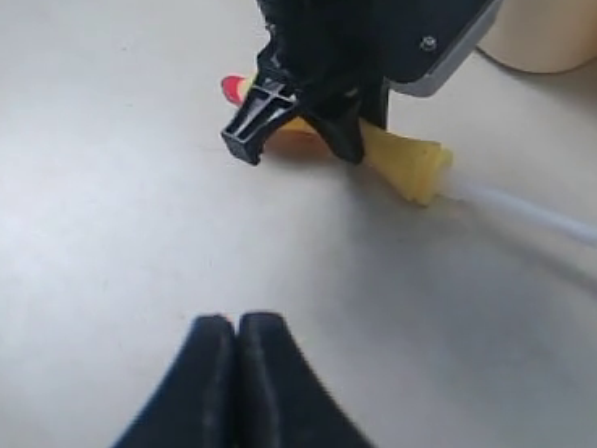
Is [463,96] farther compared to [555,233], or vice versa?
[463,96]

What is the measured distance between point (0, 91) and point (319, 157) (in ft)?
0.822

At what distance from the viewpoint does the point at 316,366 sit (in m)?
0.444

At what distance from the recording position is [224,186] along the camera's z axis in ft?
1.712

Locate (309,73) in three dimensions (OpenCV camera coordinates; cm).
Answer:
(0.6, -7.7, 40.4)

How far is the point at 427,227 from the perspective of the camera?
49.8 centimetres

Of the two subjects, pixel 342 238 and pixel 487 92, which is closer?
pixel 342 238

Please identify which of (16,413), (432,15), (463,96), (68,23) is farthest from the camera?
(68,23)

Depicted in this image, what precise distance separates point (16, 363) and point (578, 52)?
16.47 inches

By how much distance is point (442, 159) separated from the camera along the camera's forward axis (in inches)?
19.14

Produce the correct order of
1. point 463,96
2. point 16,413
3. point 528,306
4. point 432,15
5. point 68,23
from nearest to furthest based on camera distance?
point 432,15
point 16,413
point 528,306
point 463,96
point 68,23

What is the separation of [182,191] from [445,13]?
0.224 m

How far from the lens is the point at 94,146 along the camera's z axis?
547 millimetres

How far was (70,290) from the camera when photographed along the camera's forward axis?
47.6cm

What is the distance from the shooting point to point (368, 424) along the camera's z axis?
42.4 cm

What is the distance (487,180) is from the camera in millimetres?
521

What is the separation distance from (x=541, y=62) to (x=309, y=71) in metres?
0.232

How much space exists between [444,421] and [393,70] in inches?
7.14

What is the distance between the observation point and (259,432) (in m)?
0.087

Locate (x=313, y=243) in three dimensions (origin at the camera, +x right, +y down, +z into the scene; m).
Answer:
(0.009, 0.012, 0.493)

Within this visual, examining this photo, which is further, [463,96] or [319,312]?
[463,96]

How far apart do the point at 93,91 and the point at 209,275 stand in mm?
192

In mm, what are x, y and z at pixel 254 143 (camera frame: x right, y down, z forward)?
(-24, -45, 438)
